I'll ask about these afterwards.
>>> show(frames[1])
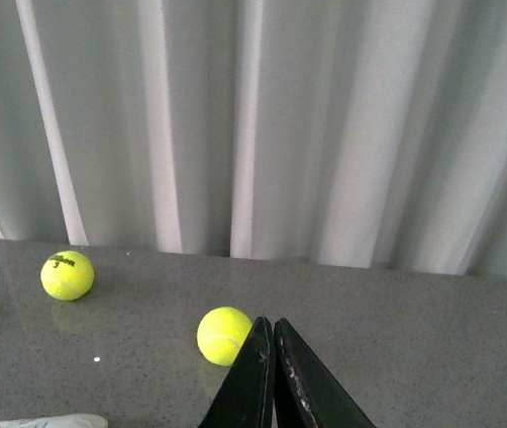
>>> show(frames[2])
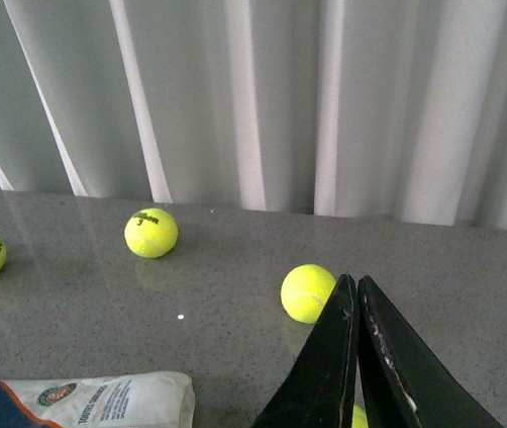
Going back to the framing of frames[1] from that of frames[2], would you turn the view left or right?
right
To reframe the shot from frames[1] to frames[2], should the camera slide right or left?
left
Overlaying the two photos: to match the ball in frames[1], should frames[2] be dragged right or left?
left
